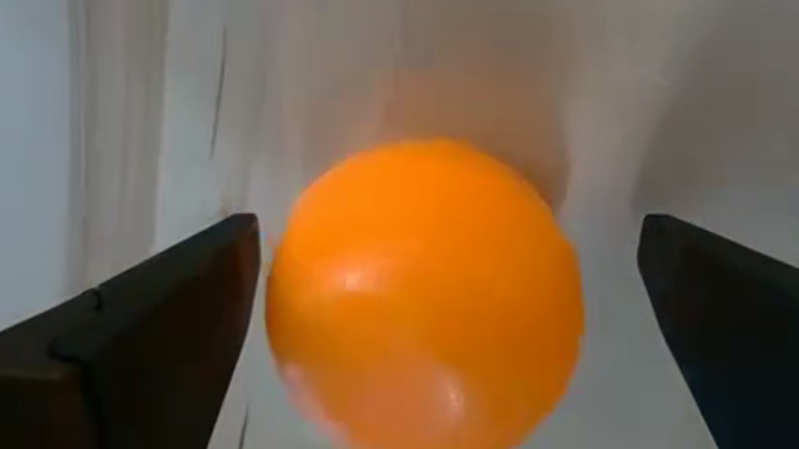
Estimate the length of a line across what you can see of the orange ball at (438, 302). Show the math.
Real size ≈ 4.9 cm
Endpoints: (267, 302), (582, 302)
Size in pixels = 582 - 267 = 315 px
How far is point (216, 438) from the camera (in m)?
0.17
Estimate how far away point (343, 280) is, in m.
0.09
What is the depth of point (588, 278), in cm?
12.5
